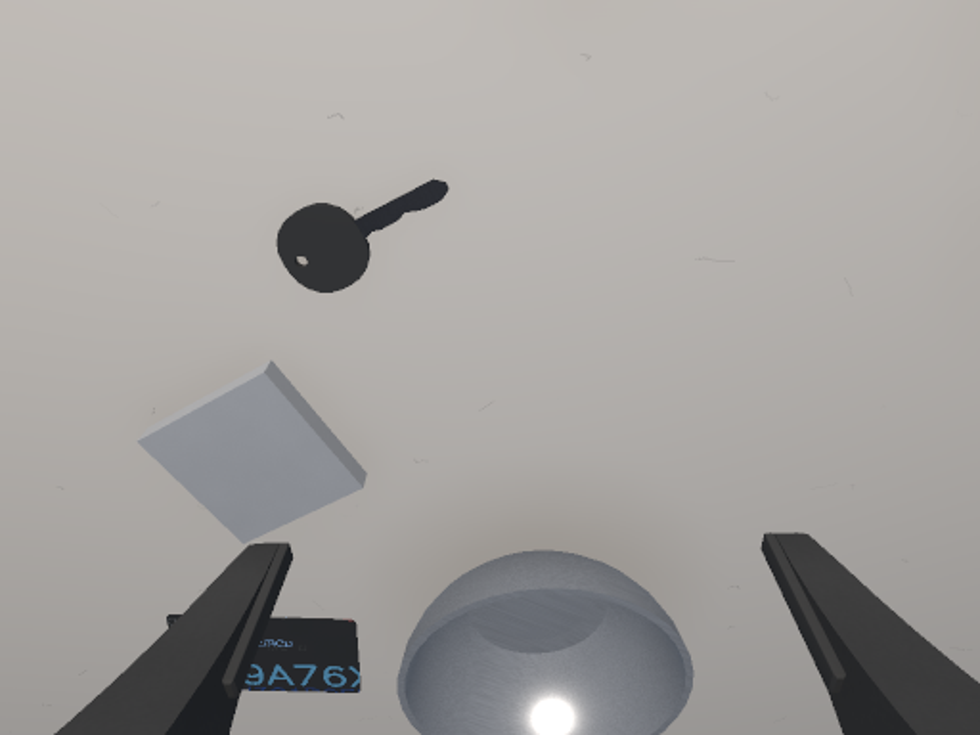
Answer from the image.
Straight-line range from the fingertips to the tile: 143 millimeters.
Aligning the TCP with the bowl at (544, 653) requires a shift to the right.
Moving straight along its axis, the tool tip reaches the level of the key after 101 millimeters.
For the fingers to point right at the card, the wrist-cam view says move down.
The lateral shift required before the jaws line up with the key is 55 millimeters left.
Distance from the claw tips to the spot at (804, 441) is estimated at 165 millimeters.
